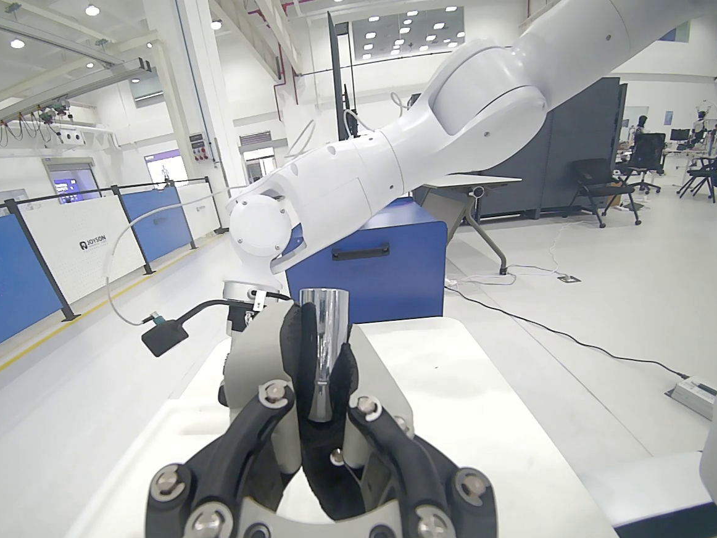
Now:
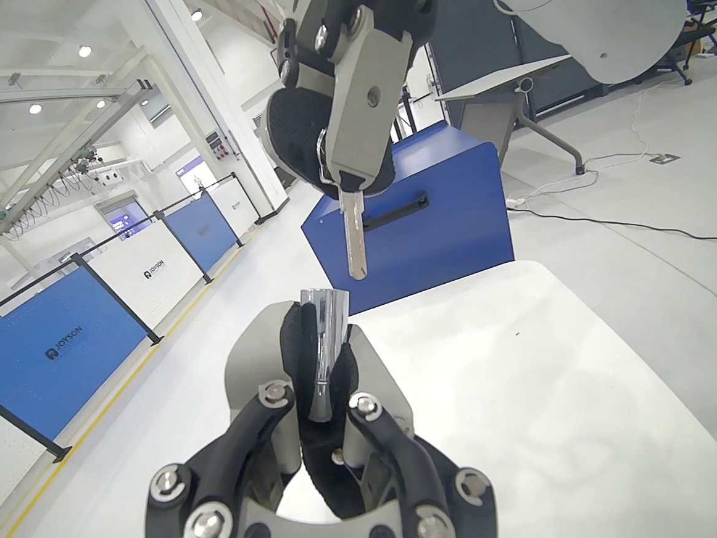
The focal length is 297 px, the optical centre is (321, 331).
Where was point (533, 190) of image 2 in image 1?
[464, 276]
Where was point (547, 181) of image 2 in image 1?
[476, 272]
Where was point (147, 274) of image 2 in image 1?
[83, 244]
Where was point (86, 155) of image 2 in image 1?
[56, 107]
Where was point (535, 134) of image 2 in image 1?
[476, 233]
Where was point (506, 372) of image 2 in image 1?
[423, 395]
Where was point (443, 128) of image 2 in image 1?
[408, 202]
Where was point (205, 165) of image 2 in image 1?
[180, 160]
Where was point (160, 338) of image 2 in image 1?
[75, 315]
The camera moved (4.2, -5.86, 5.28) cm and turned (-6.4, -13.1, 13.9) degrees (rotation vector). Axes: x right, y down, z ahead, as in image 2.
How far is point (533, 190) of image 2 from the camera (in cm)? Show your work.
Match in image 1: (464, 276)
Lens distortion: too large to triangulate
Depth ≈ 202.2 cm
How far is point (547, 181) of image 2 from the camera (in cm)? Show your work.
Match in image 1: (476, 272)
Lens distortion: too large to triangulate
Depth ≈ 203.0 cm
